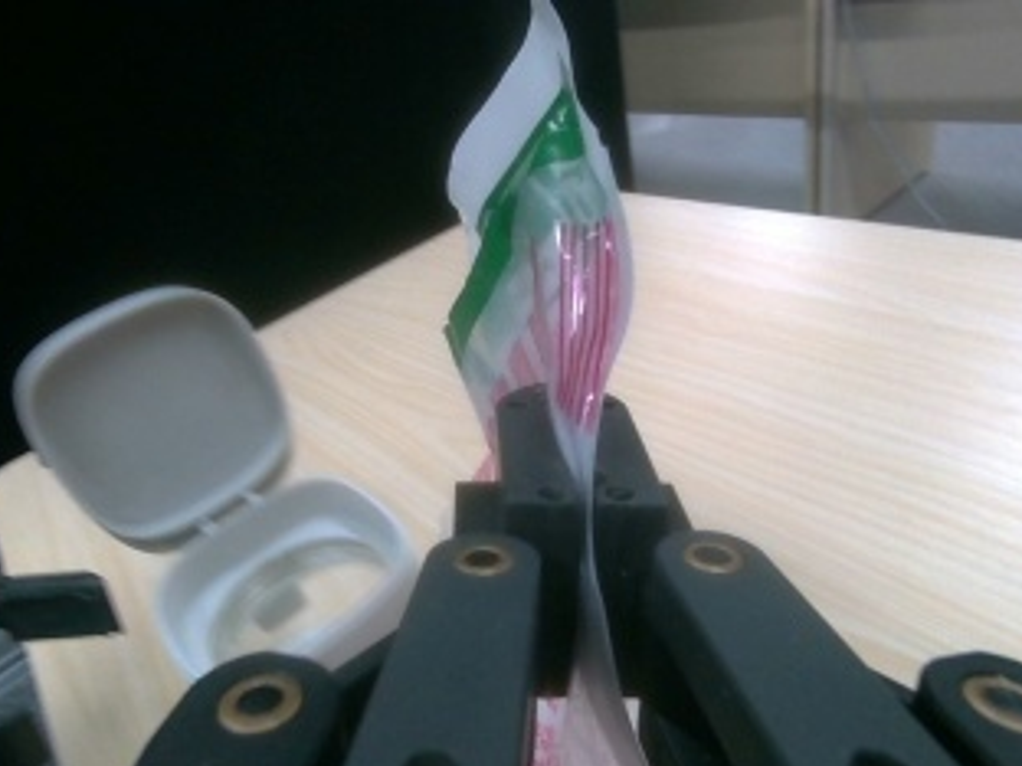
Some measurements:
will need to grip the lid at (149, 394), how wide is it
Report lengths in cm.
7.2 cm
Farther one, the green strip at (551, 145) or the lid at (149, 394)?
the lid
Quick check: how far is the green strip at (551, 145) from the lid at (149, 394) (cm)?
16.8 cm
